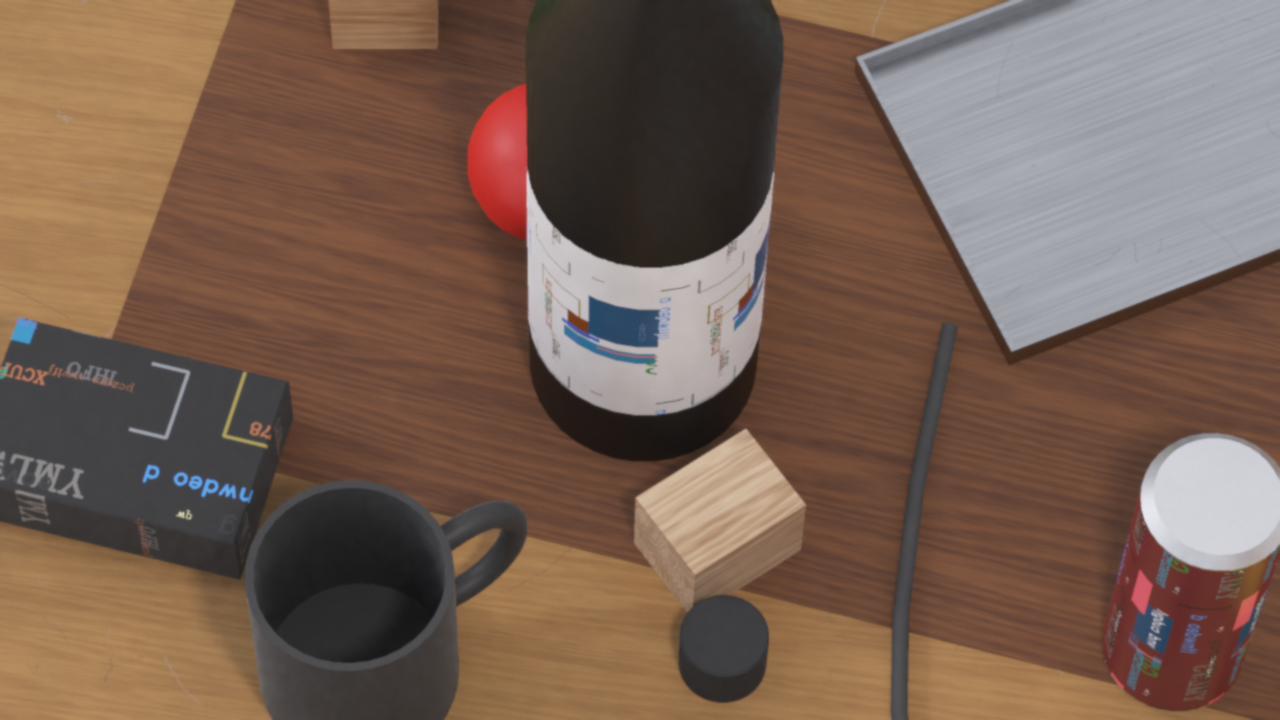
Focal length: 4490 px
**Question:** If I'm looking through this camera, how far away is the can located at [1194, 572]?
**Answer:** The can located at [1194, 572] sits about 1.56 meters away.

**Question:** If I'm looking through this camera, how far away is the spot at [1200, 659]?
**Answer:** The spot at [1200, 659] sits about 1.62 meters away.

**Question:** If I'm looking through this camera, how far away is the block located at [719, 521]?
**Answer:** The block located at [719, 521] sits about 1.66 meters away.

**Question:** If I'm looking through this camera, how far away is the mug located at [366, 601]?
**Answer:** The mug located at [366, 601] sits about 1.68 meters away.

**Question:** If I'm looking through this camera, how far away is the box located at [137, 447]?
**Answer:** The box located at [137, 447] sits about 1.68 meters away.

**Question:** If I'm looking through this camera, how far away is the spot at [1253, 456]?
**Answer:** The spot at [1253, 456] sits about 1.57 meters away.

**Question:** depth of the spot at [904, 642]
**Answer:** 1.67 meters or so.

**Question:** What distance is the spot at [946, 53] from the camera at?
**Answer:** Close to 1.80 meters.

